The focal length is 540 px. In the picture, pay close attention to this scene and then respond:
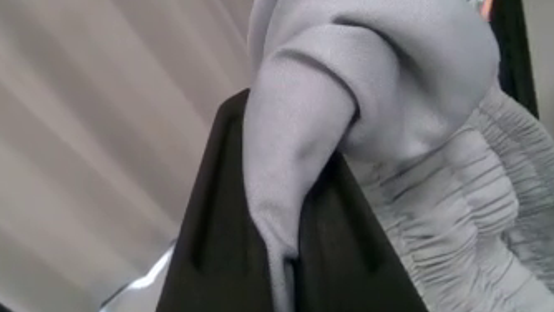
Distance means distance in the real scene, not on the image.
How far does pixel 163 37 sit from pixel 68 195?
1.503ft

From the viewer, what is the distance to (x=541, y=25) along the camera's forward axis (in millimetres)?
1591

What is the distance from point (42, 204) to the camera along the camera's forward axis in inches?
50.11

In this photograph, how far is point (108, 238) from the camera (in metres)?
1.425

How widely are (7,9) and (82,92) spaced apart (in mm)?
250

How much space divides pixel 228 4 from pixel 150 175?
0.485 m

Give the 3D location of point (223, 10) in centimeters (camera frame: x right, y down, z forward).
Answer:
(-13.0, -35.2, 127.4)

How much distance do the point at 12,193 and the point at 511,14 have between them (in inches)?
42.87

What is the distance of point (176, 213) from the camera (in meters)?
1.494

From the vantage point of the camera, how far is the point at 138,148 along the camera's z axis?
1.347 meters

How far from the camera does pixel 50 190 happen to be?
4.150 ft

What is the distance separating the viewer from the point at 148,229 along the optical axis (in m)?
1.491

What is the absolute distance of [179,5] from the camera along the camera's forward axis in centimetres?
123.3

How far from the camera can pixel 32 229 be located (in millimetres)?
1296

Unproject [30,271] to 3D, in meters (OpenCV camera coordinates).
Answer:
(-0.631, 0.297, 1.331)

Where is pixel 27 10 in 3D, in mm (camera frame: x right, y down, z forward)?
(-517, -301, 1046)

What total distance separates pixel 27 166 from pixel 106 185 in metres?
0.212
